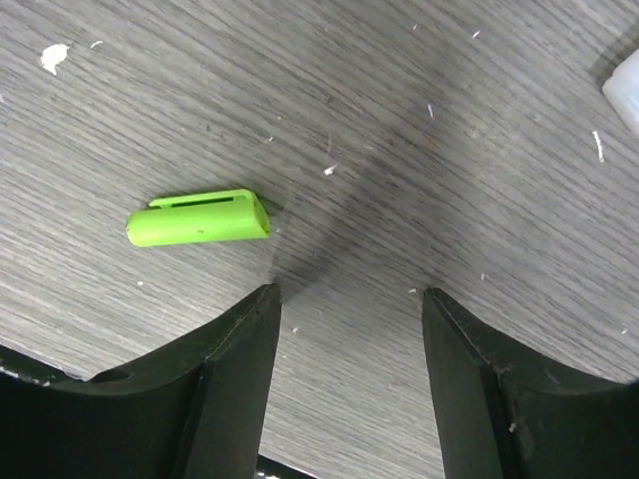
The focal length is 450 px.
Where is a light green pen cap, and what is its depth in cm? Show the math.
Pixel: (224, 215)
Edges: (126, 222), (265, 213)
Size in the image = √((265 − 126)² + (222 − 213)²) = 139 px
True size ≈ 4.2 cm
Distance = focal length × true size / size in the image = 450 × 4.2 / 139 = 13.6 cm
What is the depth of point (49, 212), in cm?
14.0
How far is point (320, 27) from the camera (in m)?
0.113
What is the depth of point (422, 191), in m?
0.133
